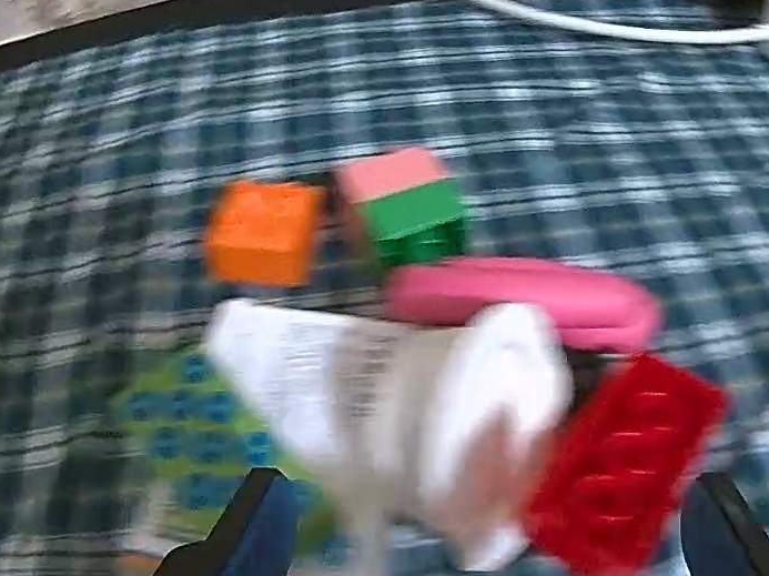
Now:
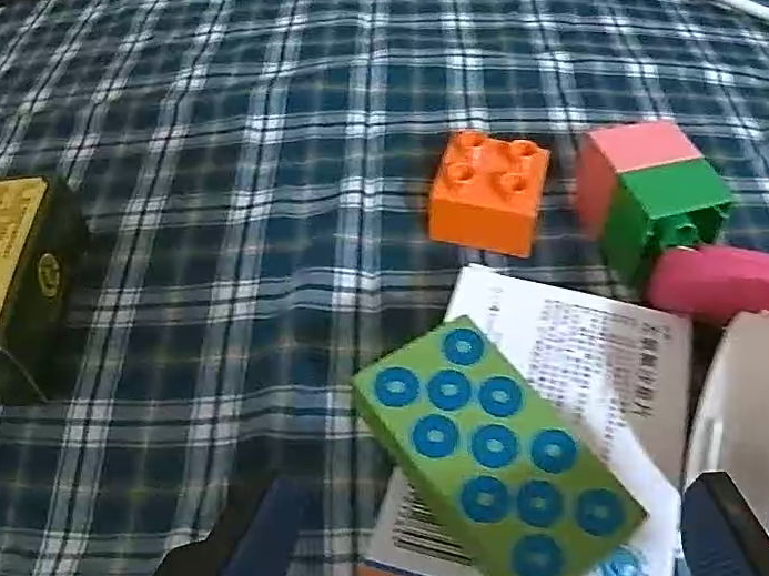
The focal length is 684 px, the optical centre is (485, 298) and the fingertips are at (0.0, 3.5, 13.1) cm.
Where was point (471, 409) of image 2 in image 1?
[195, 419]
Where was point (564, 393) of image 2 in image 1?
[289, 402]
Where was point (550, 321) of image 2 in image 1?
[289, 341]
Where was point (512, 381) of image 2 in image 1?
[231, 394]
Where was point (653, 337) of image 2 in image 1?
[384, 347]
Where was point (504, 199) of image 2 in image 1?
[269, 237]
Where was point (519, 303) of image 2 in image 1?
[267, 328]
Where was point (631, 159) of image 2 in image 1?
[381, 187]
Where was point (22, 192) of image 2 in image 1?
out of view
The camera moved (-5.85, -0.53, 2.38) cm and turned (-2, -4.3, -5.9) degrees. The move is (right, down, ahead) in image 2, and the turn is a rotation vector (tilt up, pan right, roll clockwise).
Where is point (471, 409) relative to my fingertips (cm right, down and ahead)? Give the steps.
In image 1: (195, 419)
Lens distortion: too large to triangulate
Depth by eye ≈ 13.7 cm
Right of the camera = (x − centre x) × depth ÷ focal length = (471 − 485) × 13.7 ÷ 684 = -0.3 cm
Down from the camera = (y − centre y) × depth ÷ focal length = (409 − 298) × 13.7 ÷ 684 = 2.2 cm
Offset = (right, down, depth) − fingertips = (-0.3, 2.2, 13.7) − (0.0, 3.5, 13.1) = (-0.3, -1.3, 0.6) cm
Would closing now pinch that exact spot? maybe
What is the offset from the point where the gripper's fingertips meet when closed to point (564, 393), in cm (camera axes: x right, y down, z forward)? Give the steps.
In image 1: (289, 402)
Lens distortion: small
Corrected for the turn = (289, 402) rotated by (2, 4.3, 5.9) degrees = (336, 358)
Parallax in x = 336 − 564 = -228 px
Pixels from centre = 336 − 485 = -149 px
Depth = (focal length × move right − pixels from centre × move ahead) ÷ parallax = (684 × (-5.85) − (-149) × 2.38) ÷ (-228) = (-4001.4 − (-354.62)) ÷ (-228) = -3646.78 ÷ (-228) = 16.0 cm
Right of the camera = (x − centre x) × depth ÷ focal length = (564 − 485) × 16.0 ÷ 684 = 1.8 cm
Down from the camera = (y − centre y) × depth ÷ focal length = (393 − 298) × 16.0 ÷ 684 = 2.2 cm
Offset = (right, down, depth) − fingertips = (1.8, 2.2, 16.0) − (0.0, 3.5, 13.1) = (1.8, -1.3, 2.9) cm
Would closing now pinch that exact spot? no
